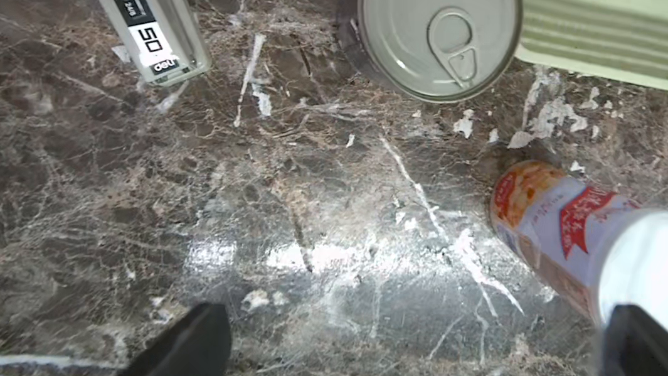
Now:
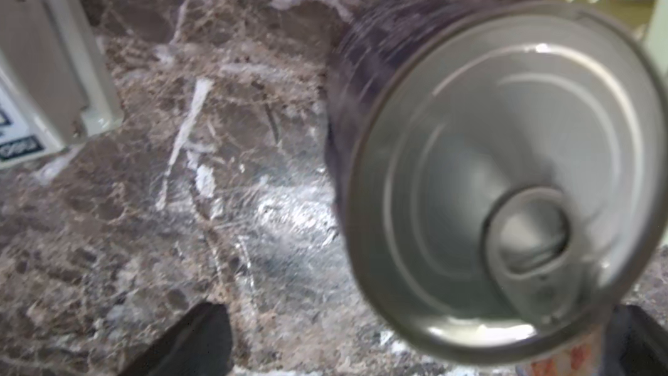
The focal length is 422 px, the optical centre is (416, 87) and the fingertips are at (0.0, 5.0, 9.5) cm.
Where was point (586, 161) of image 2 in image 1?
out of view
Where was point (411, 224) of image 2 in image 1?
[390, 27]
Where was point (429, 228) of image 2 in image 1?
[400, 29]
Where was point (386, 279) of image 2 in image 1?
[380, 52]
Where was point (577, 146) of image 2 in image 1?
out of view
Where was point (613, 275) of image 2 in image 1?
[499, 58]
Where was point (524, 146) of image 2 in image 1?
out of view
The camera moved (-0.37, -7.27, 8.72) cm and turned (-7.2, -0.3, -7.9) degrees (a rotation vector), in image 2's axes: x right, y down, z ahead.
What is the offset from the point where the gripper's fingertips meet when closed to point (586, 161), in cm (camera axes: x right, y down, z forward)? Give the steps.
Same point in image 1: out of view, so can't triangulate
Estimated depth ≈ 8.8 cm
Right of the camera = (x − centre x) × depth / focal length = (586 − 416) × 8.8 / 422 = 3.5 cm
Down from the camera = (y − centre y) × depth / focal length = (161 − 87) × 8.8 / 422 = 1.5 cm
From the fingertips = (right, down, depth) − fingertips = (3.5, 1.5, 8.8) − (0.0, 5.0, 9.5) = (3.5, -3.5, -0.7) cm
If I closed now, would that point be between the fingertips? no
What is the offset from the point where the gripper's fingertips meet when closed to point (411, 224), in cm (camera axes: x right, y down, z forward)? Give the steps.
Same point in image 1: (390, 27)
Lens distortion: small
Without the rotation = (390, 27) rotated by (7.2, 0.3, 7.9) degrees = (404, -31)
Parallax in y = -31 − 224 = -255 px
Pixels from centre = -31 − 87 = -118 px
Depth = (focal length × move down − pixels from centre × move ahead) / parallax = (422 × (-7.27) − (-118) × 8.72) / (-255) = (-3067.94 − (-1028.96)) / (-255) = -2038.98 / (-255) = 8.0 cm
Right of the camera ≈ -0.1 cm
Down from the camera ≈ 2.4 cm
From the fingertips = (right, down, depth) − fingertips = (-0.1, 2.4, 8.0) − (0.0, 5.0, 9.5) = (-0.1, -2.6, -1.5) cm
If I closed now, would that point be between the fingertips? no
